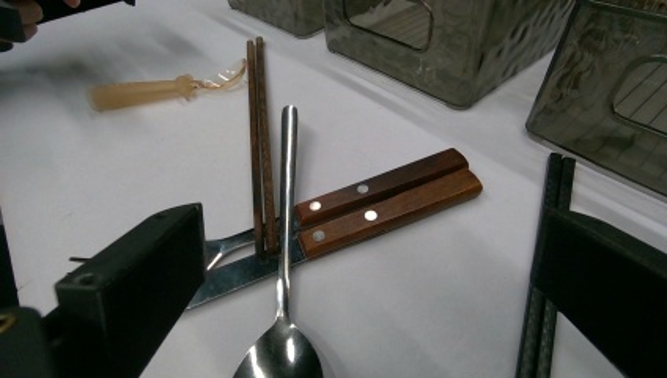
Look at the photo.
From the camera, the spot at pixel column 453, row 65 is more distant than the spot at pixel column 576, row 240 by 14.0 cm.
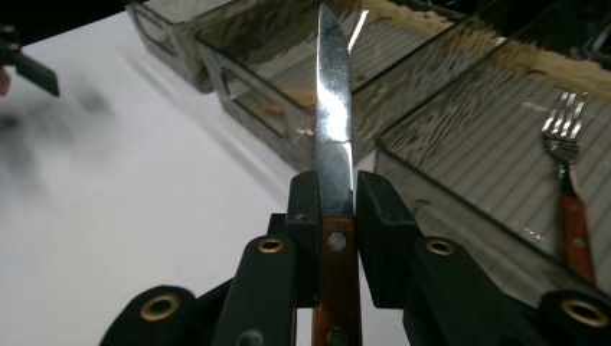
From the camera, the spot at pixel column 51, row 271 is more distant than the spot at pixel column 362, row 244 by 13.2 cm.
